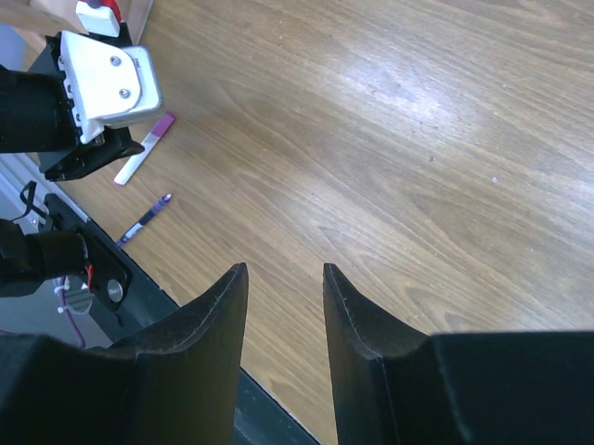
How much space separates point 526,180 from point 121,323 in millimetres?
485

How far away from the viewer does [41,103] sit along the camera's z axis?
24.6 cm

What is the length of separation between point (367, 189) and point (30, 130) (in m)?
0.25

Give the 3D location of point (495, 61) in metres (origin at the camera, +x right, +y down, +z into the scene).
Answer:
(0.136, -0.113, 0.250)

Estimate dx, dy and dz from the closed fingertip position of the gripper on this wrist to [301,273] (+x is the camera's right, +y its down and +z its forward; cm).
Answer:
(0.8, 2.6, 19.4)

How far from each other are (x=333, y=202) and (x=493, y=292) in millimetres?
143

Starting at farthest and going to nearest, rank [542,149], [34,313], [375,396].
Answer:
[34,313] > [542,149] > [375,396]

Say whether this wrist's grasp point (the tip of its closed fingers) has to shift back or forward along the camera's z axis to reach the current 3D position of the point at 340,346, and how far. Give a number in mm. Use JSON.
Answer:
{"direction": "back", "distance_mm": 62}

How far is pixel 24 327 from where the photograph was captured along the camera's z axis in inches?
23.74

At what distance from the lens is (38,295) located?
57.1 cm

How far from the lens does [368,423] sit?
0.06 meters

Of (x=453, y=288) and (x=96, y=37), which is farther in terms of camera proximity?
(x=453, y=288)

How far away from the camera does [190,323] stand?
88 millimetres

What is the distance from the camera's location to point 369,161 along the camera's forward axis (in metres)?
0.30

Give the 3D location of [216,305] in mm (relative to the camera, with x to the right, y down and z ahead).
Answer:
(-23, 22, 100)

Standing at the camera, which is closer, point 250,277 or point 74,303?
point 250,277

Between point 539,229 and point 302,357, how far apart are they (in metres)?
0.23

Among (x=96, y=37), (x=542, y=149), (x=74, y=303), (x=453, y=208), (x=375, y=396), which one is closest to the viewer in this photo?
(x=375, y=396)

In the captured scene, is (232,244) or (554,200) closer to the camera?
(554,200)

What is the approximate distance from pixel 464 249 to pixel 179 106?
0.32m

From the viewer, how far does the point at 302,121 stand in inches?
12.78

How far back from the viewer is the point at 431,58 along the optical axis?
269mm

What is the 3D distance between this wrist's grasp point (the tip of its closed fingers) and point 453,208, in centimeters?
17.7

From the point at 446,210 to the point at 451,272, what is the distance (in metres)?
0.05

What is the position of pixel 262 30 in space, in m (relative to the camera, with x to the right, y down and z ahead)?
(-0.034, -0.179, 0.332)

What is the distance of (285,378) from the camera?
36.7cm

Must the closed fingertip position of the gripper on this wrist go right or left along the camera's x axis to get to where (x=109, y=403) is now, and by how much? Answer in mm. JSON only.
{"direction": "left", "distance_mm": 20}
